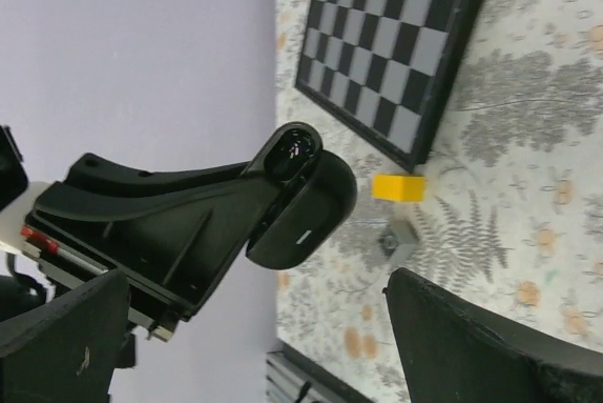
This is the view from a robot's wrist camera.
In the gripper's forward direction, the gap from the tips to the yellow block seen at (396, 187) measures 8.8 inches.
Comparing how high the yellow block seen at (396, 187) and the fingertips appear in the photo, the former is higher.
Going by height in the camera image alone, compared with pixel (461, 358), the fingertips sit higher.
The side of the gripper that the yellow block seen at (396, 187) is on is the right.
